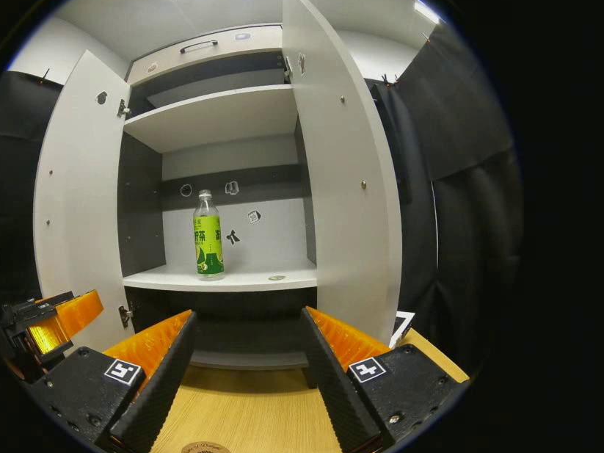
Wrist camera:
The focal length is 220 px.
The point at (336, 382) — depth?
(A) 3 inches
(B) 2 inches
A
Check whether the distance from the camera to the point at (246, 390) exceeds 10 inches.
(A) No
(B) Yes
B
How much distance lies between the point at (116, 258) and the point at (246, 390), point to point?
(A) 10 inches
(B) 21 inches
B
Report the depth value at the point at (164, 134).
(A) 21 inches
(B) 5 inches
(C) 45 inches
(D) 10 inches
A
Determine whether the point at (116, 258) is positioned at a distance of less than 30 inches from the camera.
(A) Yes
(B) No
A
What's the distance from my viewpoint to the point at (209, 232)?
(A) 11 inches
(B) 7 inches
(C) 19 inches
C
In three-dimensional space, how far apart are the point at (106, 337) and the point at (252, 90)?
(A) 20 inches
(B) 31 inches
B
